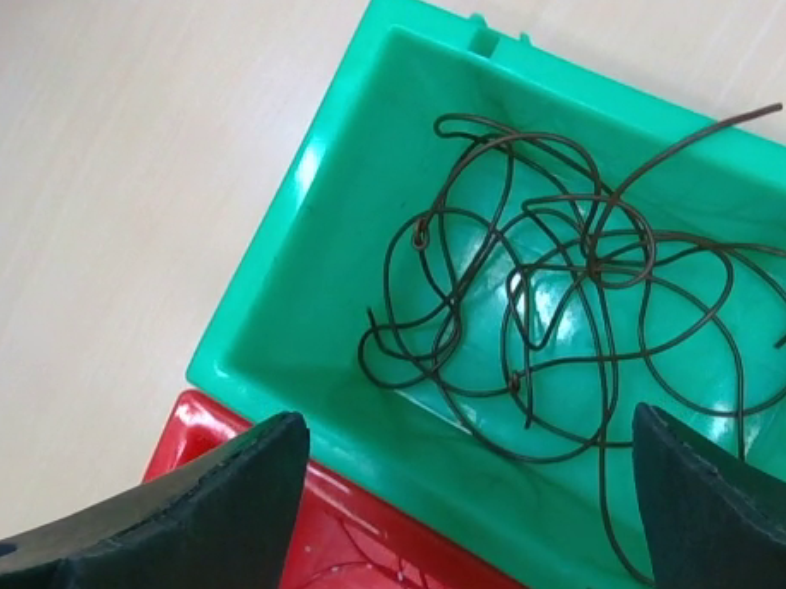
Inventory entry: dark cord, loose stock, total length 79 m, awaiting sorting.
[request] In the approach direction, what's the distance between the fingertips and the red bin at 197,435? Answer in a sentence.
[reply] The red bin at 197,435 is 17 mm ahead.
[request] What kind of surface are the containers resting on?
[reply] A pale, wood-look surface
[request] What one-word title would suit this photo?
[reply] Tangle
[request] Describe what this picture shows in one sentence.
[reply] A gripper's two dark fingers are over a green plastic bin holding tangled dark cords, with a red bin beside it.
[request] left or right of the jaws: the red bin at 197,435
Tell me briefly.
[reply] Left.
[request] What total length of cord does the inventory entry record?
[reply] 79 m
